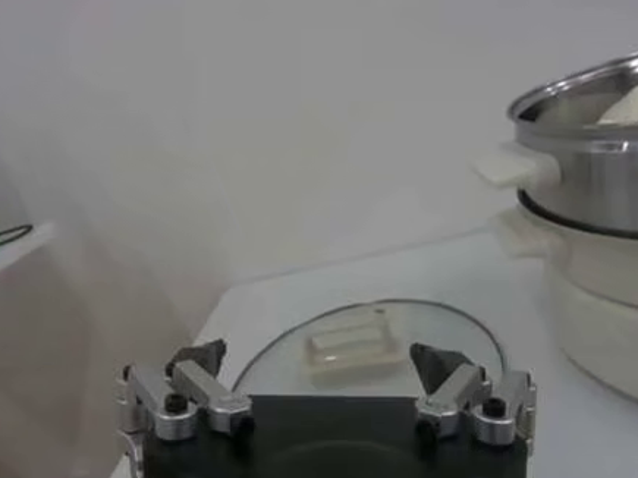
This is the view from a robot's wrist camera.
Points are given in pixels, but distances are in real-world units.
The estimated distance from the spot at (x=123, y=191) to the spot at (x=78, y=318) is 0.30 metres.
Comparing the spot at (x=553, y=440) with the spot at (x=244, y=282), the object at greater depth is the spot at (x=244, y=282).
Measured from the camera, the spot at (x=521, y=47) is 0.62 metres away.
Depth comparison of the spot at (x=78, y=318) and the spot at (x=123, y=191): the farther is the spot at (x=78, y=318).
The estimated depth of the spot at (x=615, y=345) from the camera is 0.36 metres.
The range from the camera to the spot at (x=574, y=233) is 0.35 metres.
